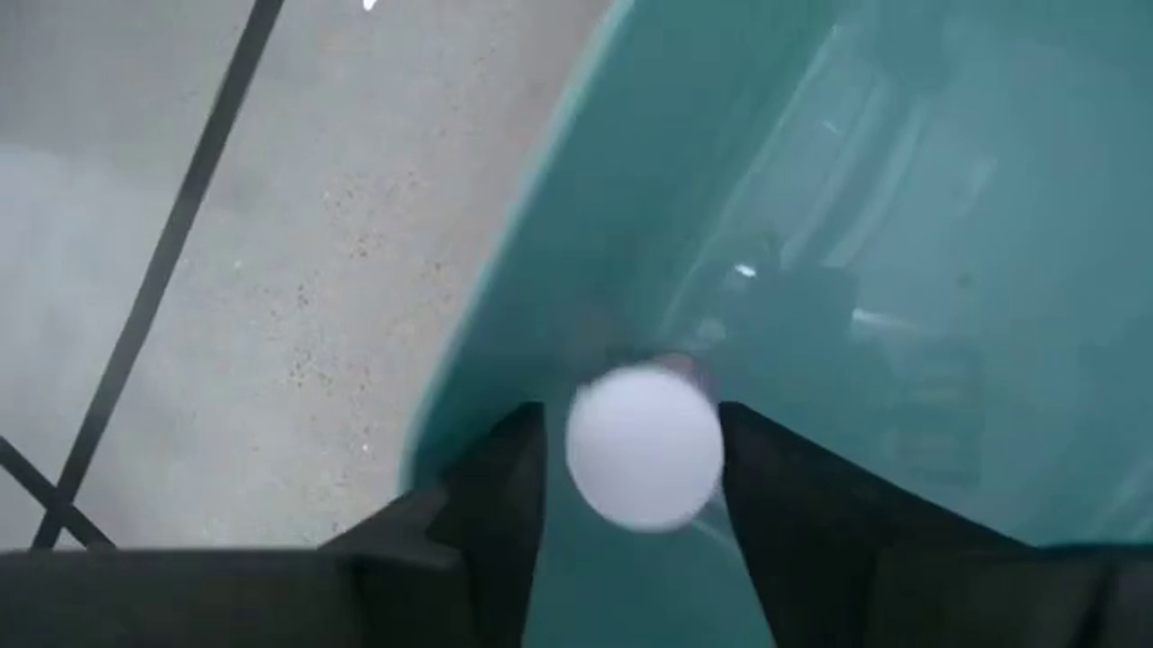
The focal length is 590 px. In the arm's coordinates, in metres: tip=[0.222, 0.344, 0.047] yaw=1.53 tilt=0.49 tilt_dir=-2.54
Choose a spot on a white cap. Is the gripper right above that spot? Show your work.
White cap: pixel (642, 431)
Going straight down, the gripper lands at: (635, 431)
Gap right in the picture: about 0.004 m
Gap up in the picture: about 0.002 m
Picture right, in the arm's axes = (cos(yaw), sin(yaw)) = (cos(1.53), sin(1.53)) = (0.041, 0.999)
Picture up, in the arm's axes = (-sin(yaw), cos(yaw)) = (-0.999, 0.041)
Move = gap right * picture right + gap up * picture up = 0.004 * (0.041, 0.999) + 0.002 * (-0.999, 0.041) = (-0.002, 0.004) m
New position = tip + move = (0.222, 0.344) + (-0.002, 0.004) = (0.220, 0.348) m
Length of the move = sqrt((-0.002)^2 + 0.004^2) = 0.004 m
Lined up (within 0.02 m)? 0.004 < 0.02, so yes
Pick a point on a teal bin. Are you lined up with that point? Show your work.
Teal bin: pixel (831, 207)
Going straight down, the gripper lands at: (635, 431)
Gap right in the picture: about 0.039 m
Gap up in the picture: about 0.050 m
Picture right, in the arm's axes = (cos(yaw), sin(yaw)) = (cos(1.53), sin(1.53)) = (0.041, 0.999)
Picture up, in the arm's axes = (-sin(yaw), cos(yaw)) = (-0.999, 0.041)
Move = gap right * picture right + gap up * picture up = 0.039 * (0.041, 0.999) + 0.050 * (-0.999, 0.041) = (-0.048, 0.041) m
New position = tip + move = (0.222, 0.344) + (-0.048, 0.041) = (0.174, 0.385) m
Length of the move = sqrt((-0.048)^2 + 0.041^2) = 0.063 m
Lined up (within 0.02 m)? 0.063 >= 0.02, so no
